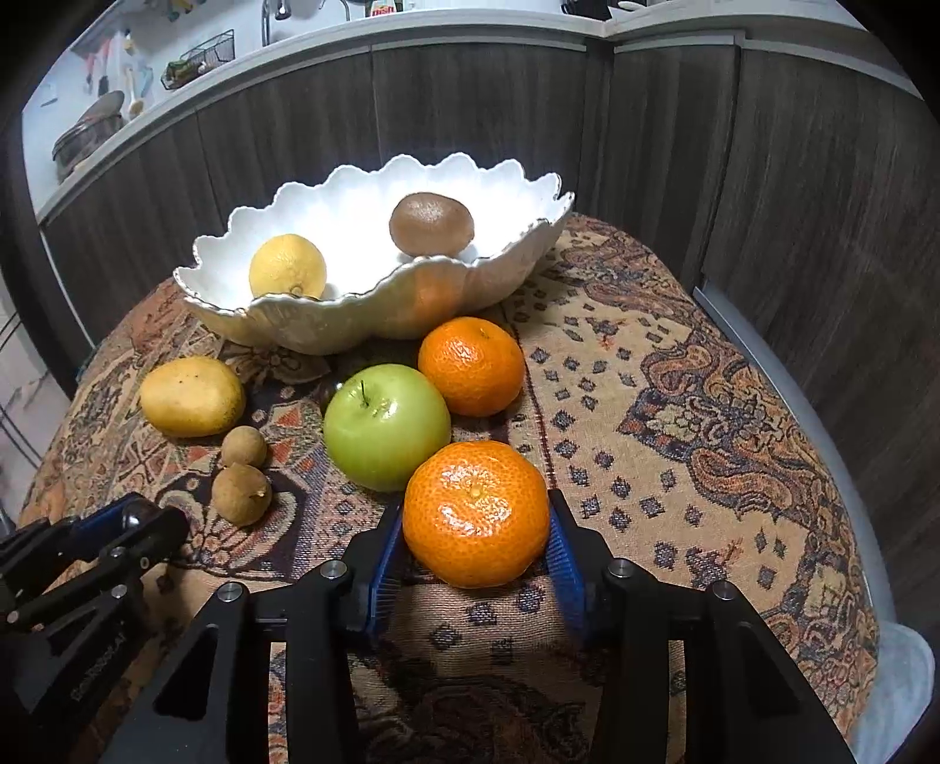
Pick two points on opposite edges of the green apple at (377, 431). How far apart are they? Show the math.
True size ~ 4.6 cm
Endpoints: (340, 470), (428, 379)
Apparent size = sqrt((428 - 340)**2 + (470 - 379)**2) = 127 px
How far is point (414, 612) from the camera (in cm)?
10.9
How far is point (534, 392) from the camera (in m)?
0.175
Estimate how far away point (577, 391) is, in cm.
17.6
